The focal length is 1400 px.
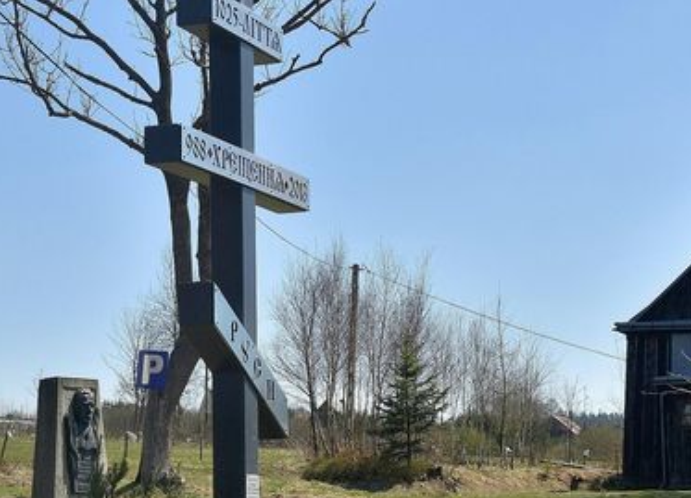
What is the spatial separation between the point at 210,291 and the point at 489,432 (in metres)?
44.0

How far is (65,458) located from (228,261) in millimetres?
6139

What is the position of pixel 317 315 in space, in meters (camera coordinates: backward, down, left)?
(-45.63, 2.17, 0.90)

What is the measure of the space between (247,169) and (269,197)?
17.3 inches

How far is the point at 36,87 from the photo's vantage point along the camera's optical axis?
27506 mm

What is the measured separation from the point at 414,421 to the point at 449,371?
810 inches

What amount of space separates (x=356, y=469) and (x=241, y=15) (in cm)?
2380

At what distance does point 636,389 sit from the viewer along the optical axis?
39.2m

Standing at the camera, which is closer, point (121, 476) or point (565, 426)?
point (121, 476)

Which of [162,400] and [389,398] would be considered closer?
[162,400]

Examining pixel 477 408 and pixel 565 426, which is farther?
pixel 565 426

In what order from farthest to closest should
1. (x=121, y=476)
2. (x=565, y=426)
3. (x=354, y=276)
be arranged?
(x=565, y=426)
(x=354, y=276)
(x=121, y=476)

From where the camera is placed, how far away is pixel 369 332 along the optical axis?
48.6 meters

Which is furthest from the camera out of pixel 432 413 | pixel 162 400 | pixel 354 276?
pixel 354 276

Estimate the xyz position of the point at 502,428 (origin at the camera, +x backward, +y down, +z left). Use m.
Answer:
(-51.83, 6.70, -5.86)

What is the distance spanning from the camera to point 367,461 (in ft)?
108

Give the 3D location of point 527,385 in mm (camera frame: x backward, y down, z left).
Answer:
(-58528, 5773, -7635)

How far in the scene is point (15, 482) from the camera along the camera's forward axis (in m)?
27.3

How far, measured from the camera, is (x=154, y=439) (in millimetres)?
26411

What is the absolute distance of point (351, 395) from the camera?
40.0 m

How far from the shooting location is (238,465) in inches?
380

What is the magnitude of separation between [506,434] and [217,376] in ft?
147

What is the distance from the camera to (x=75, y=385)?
1556 cm
